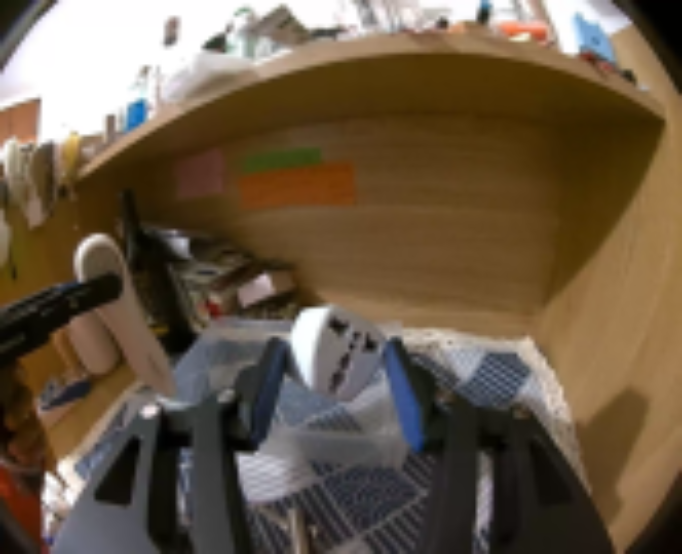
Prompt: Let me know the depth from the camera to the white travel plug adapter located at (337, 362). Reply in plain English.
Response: The camera's distance to the white travel plug adapter located at (337, 362) comes out to 10.4 cm.

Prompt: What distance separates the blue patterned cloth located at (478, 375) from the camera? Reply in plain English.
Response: The depth of the blue patterned cloth located at (478, 375) is 29.8 cm.

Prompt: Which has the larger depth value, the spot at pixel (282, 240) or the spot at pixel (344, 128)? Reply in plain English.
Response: Of the spot at pixel (282, 240) and the spot at pixel (344, 128), the one sitting further away is the spot at pixel (282, 240).

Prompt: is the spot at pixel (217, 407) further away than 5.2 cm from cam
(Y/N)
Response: Y

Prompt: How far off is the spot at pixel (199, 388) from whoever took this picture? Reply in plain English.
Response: Seen from the camera, the spot at pixel (199, 388) lies at a depth of 28.5 cm.

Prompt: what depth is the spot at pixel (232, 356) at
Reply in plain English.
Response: The estimated depth of the spot at pixel (232, 356) from the camera is 37.7 cm.

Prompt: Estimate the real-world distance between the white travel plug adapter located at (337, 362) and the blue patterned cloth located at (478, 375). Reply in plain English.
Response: The distance of the white travel plug adapter located at (337, 362) from the blue patterned cloth located at (478, 375) is about 28.5 cm.

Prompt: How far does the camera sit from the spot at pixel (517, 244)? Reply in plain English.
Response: The distance from the camera to the spot at pixel (517, 244) is 30.8 cm.

